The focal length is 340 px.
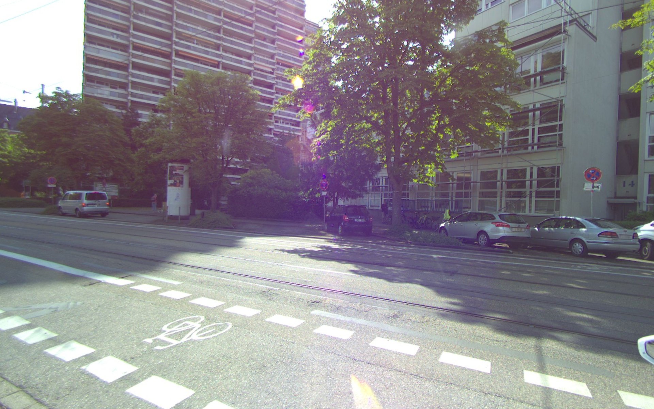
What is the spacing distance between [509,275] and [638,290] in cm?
200

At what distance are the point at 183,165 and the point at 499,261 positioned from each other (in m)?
21.7

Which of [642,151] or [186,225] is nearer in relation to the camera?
[186,225]

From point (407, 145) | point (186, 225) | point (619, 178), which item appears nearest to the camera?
point (407, 145)

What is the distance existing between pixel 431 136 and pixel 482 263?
10.4 m

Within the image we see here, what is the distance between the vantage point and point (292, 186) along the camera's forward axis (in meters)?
28.5

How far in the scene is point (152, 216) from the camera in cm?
2533

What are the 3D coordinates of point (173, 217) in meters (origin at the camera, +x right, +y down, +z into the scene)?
(-10.92, 0.73, 23.44)

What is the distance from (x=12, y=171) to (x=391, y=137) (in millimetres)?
58937

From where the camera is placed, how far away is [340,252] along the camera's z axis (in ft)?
30.1

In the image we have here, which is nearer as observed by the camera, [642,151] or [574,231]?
[574,231]

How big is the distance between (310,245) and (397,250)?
8.96 feet

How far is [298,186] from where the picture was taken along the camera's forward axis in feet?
93.2

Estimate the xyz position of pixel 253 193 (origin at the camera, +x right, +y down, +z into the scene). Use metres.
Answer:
(-6.16, -1.04, 27.20)

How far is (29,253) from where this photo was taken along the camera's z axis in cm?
777

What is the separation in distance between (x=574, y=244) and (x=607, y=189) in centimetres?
1549

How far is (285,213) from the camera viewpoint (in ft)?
83.9

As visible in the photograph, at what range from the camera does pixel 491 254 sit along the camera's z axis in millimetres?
10254

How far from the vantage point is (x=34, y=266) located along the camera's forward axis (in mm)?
6589

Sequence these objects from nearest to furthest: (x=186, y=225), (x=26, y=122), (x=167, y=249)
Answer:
(x=167, y=249)
(x=186, y=225)
(x=26, y=122)

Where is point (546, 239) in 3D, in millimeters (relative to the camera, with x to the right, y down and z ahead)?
(8690, 1233, 13458)

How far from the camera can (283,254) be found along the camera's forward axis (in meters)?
8.41
